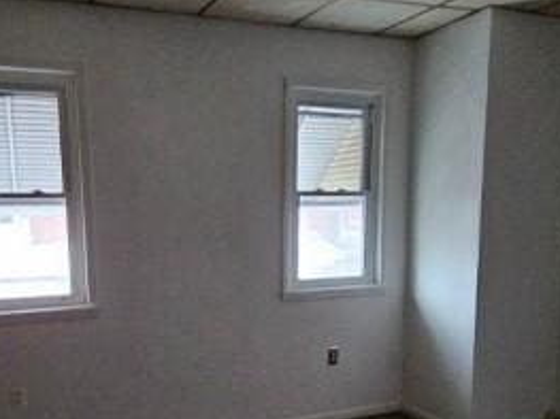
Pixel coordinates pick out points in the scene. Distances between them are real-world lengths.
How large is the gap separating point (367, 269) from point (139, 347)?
5.55ft

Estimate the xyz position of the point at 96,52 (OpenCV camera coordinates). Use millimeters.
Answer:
(-1002, -817, 3130)

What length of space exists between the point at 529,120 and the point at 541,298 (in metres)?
1.12

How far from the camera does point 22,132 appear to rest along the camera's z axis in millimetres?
2999

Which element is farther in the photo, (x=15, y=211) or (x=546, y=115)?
(x=546, y=115)

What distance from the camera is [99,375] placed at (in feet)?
10.1

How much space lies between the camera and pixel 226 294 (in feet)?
11.3

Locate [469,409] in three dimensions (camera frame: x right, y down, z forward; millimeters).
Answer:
(1173, 1272, 3465)

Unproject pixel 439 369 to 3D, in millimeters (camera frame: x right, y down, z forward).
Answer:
(1047, 1085, 3709)

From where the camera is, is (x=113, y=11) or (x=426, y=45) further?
(x=426, y=45)

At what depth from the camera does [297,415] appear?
12.0 feet

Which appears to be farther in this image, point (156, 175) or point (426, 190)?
point (426, 190)

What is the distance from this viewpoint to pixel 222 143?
344 centimetres

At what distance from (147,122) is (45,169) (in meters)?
0.62

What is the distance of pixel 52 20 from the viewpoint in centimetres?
303

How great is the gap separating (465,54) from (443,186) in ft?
2.54

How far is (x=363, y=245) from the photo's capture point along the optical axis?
3.99m

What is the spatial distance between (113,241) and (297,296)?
48.9 inches

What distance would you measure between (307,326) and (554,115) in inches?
78.2

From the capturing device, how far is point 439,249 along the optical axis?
3.76 metres

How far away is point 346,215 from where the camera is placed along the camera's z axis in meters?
3.92
